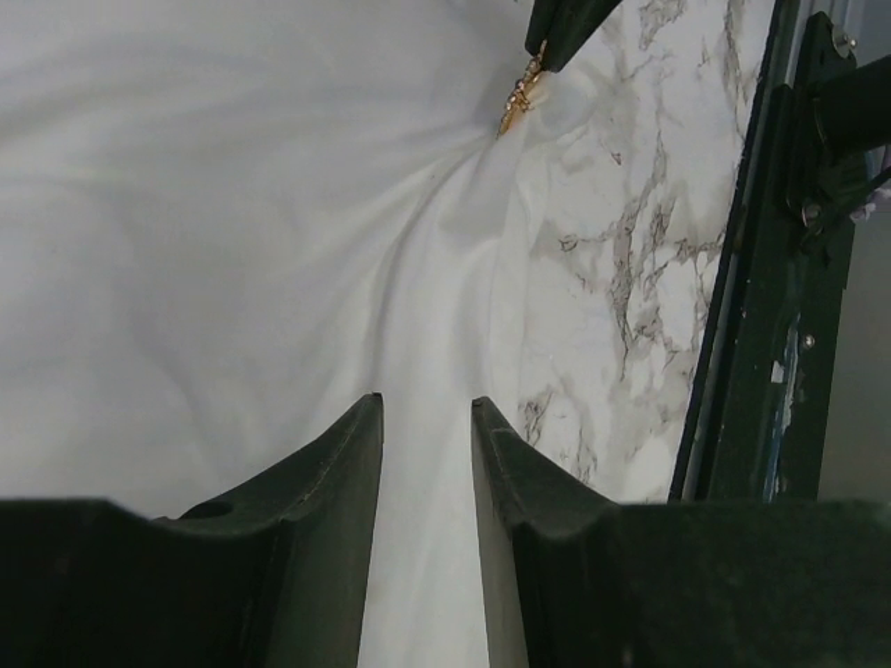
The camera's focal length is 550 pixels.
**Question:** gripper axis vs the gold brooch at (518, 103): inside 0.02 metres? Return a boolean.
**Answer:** False

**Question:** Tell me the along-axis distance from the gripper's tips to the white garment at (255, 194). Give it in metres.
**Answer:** Roughly 0.088 metres ahead of the tips.

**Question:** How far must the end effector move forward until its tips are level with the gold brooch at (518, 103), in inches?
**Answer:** Around 3.7 inches to go.

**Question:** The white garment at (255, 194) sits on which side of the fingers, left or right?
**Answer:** Left.

